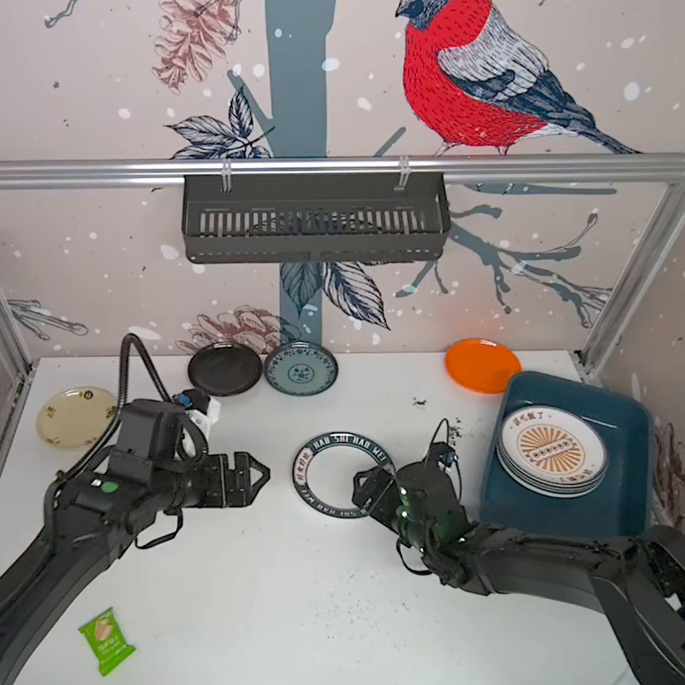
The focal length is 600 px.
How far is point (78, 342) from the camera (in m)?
1.233
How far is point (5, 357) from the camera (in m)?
1.216
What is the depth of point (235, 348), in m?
1.211
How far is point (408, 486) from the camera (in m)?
0.734
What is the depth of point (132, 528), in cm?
58.3
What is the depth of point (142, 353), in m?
0.712
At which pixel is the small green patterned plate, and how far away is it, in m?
(295, 366), 1.211 m
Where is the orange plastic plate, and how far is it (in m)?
(486, 366), 1.205 m
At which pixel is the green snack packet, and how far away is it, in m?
(103, 631), 0.861 m
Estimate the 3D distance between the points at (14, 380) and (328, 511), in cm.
73.5
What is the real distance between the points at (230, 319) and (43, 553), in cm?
76.0
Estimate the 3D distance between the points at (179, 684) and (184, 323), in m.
0.677
